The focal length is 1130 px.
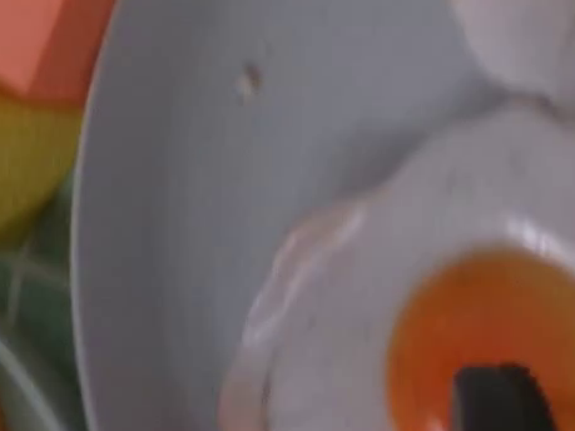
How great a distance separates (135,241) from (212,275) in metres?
0.015

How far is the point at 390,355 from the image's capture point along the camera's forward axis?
0.177 metres

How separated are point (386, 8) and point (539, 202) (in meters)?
0.045

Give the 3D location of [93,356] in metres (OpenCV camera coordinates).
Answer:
(-0.034, 0.025, 0.199)

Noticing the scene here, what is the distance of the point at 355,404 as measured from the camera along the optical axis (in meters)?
0.185

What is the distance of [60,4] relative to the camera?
188mm

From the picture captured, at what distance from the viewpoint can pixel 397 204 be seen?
7.11 inches

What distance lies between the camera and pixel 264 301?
19.6 cm

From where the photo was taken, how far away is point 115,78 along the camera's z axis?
0.652ft

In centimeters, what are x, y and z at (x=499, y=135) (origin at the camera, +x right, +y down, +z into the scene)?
(3.2, -1.2, 17.1)

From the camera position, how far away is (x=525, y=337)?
0.532ft

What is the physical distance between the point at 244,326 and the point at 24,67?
59mm

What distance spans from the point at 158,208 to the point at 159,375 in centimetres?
3.0

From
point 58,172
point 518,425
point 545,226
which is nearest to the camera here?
point 518,425

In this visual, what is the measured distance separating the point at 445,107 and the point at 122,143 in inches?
2.28

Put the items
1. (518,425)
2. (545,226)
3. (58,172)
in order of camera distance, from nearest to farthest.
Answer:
(518,425) → (545,226) → (58,172)

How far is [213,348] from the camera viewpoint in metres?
0.204

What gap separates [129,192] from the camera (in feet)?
0.667

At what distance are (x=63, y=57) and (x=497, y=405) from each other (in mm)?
116

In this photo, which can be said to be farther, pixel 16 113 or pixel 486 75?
pixel 16 113

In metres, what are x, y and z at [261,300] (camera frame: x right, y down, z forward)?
(-0.005, 0.015, 0.197)

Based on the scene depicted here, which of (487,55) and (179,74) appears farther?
(179,74)

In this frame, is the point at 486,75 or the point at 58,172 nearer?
the point at 486,75
